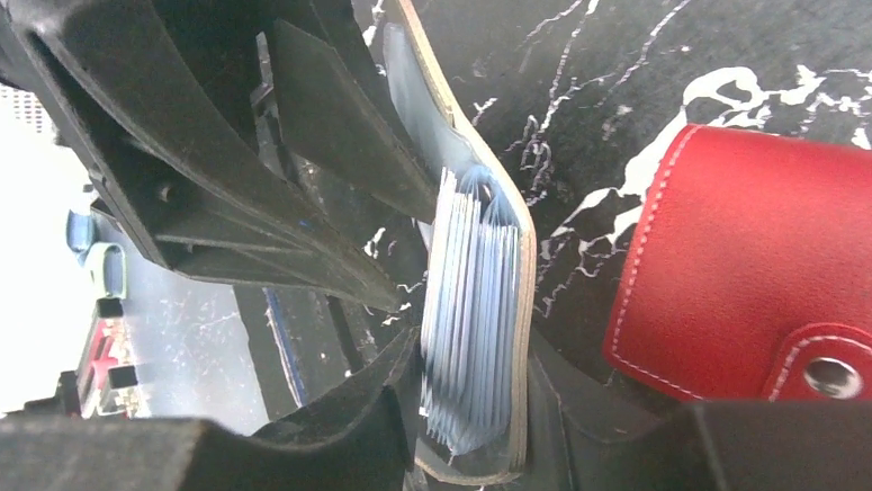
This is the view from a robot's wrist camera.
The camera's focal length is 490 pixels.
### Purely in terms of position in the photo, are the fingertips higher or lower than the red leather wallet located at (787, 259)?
lower

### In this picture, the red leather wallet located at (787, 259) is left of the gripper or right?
right

